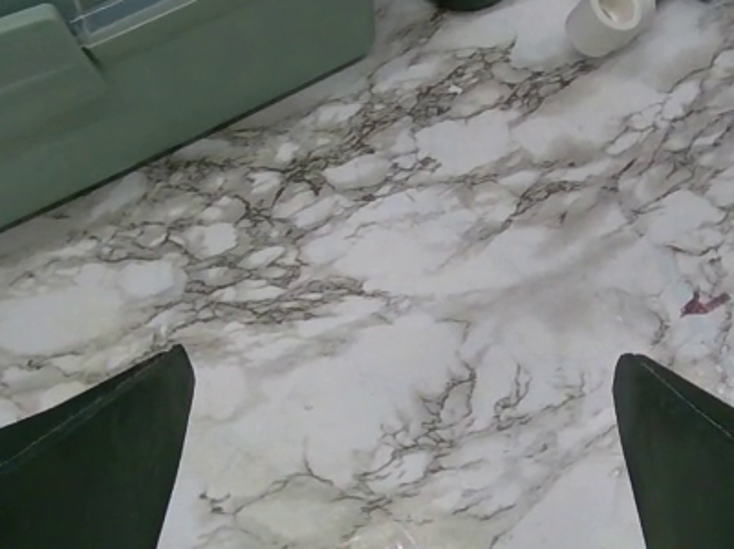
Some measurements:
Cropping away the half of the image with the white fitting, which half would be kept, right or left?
left
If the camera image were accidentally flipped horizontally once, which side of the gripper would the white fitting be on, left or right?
left
